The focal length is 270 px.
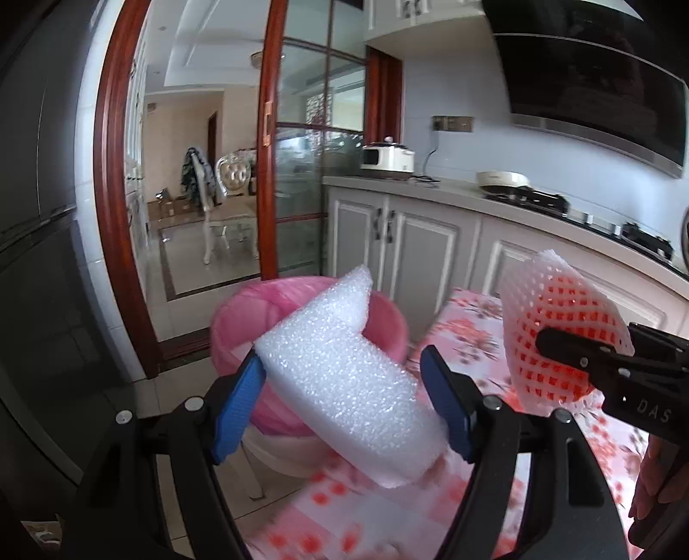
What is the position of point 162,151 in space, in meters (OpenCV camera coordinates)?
(-3.543, -2.566, 3.787)

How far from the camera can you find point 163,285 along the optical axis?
1.847 m

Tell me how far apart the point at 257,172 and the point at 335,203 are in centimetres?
40.9

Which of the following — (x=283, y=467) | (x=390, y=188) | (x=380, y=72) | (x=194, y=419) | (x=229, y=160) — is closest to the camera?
(x=194, y=419)

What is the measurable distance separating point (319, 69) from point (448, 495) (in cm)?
166.7

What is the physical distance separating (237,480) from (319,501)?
2.326ft

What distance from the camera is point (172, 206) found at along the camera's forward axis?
425.8 centimetres

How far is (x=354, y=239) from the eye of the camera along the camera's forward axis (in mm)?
1191

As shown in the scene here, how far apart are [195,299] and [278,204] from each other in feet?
3.189

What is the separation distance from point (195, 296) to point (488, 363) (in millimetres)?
1909

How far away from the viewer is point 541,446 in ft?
0.178

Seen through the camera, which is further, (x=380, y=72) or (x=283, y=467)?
(x=380, y=72)

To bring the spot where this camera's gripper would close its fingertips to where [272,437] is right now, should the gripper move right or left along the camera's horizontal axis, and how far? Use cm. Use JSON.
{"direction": "left", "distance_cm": 8.6}

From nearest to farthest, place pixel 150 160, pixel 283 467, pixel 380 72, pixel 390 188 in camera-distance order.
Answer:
pixel 283 467
pixel 390 188
pixel 380 72
pixel 150 160

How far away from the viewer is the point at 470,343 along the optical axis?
1.305ft

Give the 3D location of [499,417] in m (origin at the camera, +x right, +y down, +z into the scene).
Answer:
(0.047, 0.041, 0.063)

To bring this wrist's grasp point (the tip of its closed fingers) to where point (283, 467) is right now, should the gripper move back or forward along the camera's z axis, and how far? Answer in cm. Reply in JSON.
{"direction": "forward", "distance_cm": 21.7}

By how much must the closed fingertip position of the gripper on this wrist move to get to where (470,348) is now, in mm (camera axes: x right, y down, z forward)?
(204, 70, 253)

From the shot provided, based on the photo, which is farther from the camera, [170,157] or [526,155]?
[170,157]

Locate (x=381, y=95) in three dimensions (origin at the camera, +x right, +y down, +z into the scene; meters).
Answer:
(0.232, -1.175, 1.347)

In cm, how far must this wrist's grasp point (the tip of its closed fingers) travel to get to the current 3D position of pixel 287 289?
30.8

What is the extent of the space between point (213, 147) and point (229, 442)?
5.625 m

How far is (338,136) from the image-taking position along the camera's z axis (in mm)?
1366

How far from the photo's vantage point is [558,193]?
34.11 inches

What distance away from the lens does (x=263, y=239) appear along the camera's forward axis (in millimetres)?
1256

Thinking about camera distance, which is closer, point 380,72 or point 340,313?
point 340,313

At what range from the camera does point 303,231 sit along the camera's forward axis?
1463 millimetres
